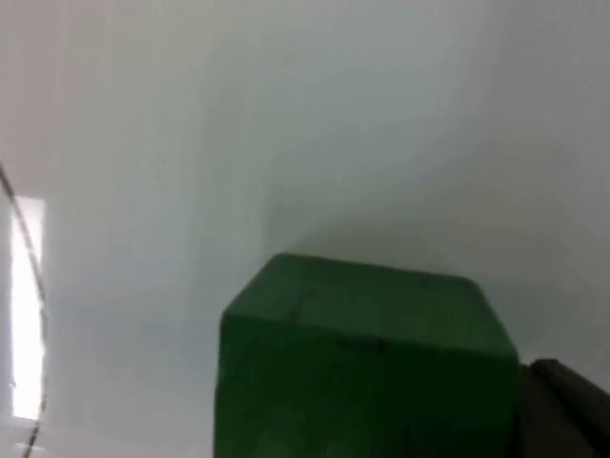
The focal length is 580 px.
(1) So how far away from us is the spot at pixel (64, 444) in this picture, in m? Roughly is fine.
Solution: around 0.18 meters
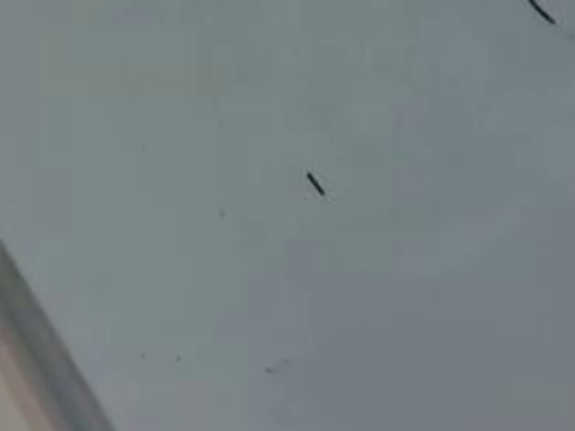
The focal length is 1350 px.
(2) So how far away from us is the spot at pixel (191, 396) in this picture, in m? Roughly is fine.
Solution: around 0.44 meters
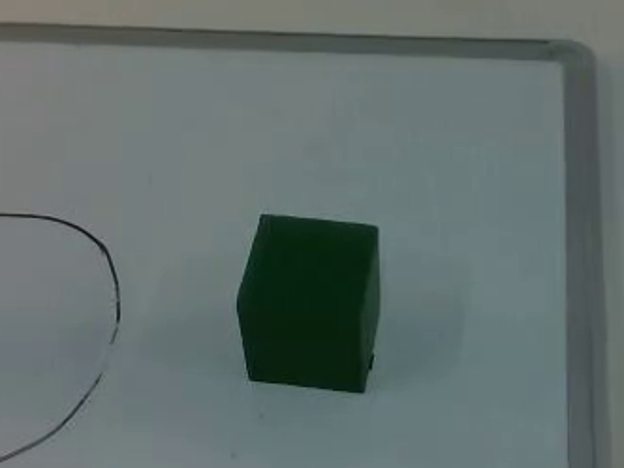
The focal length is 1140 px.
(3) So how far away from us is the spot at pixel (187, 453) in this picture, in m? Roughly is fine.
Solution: around 0.45 meters
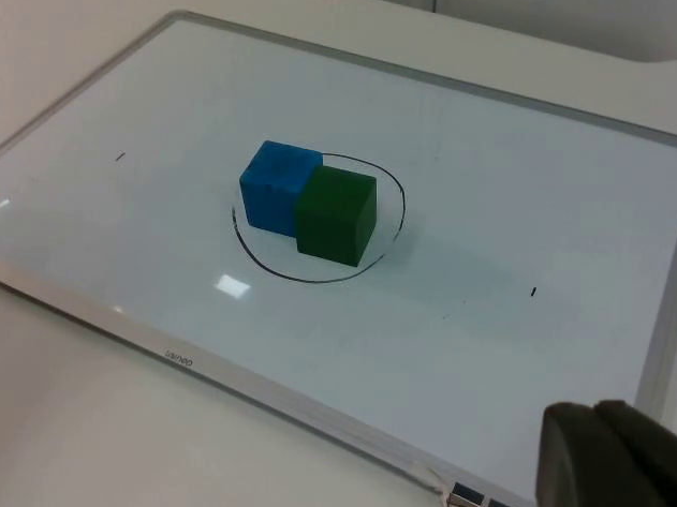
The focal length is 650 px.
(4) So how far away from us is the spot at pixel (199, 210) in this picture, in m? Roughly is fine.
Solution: around 0.55 meters
